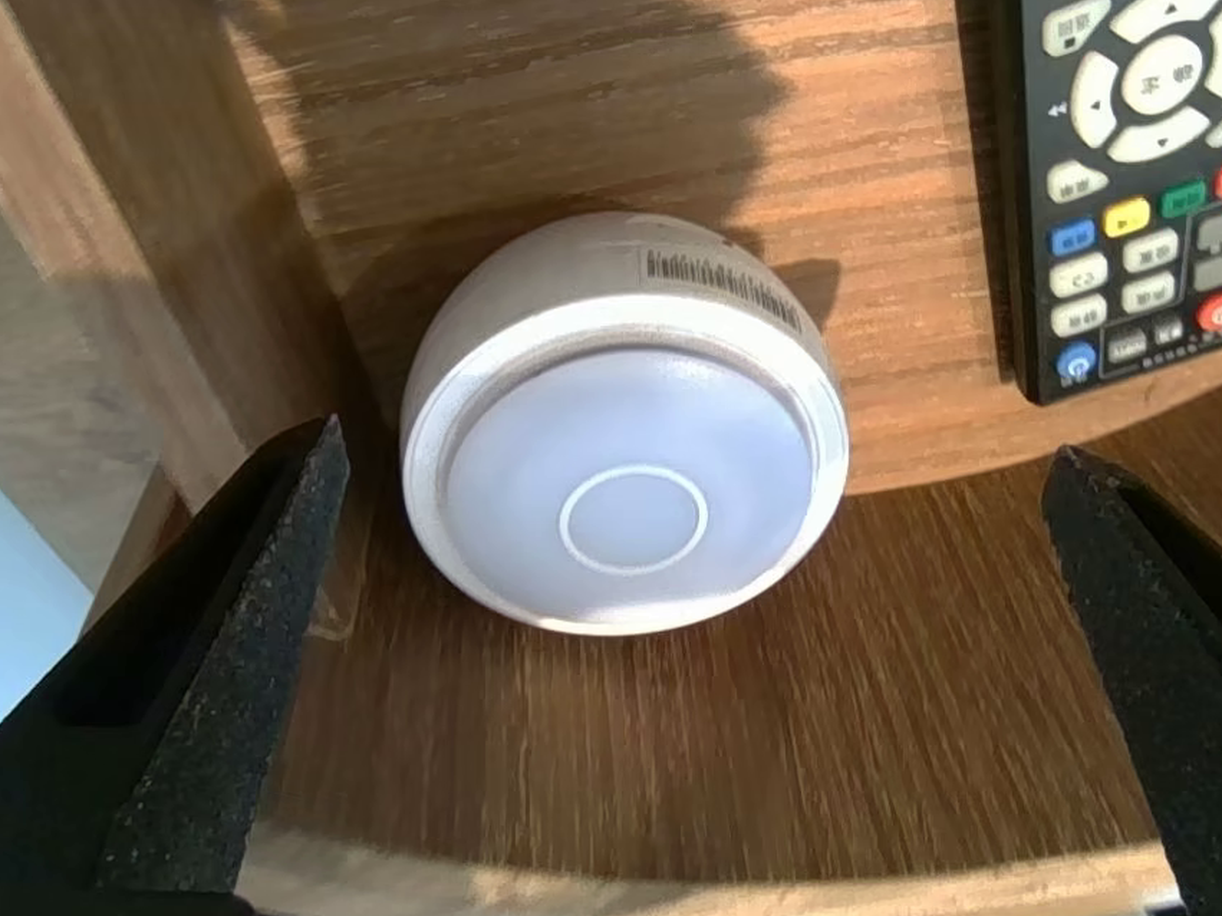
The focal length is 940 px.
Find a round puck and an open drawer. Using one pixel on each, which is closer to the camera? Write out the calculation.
Round puck: pixel (623, 438), depth ≈ 15.3 cm
Open drawer: pixel (567, 92), depth ≈ 17.4 cm
Comparison: 15.3 < 17.4
Answer: round puck
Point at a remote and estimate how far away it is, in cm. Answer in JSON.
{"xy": [1149, 167], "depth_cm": 17.3}
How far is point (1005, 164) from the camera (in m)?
0.18
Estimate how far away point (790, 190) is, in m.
0.19
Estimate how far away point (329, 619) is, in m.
0.17
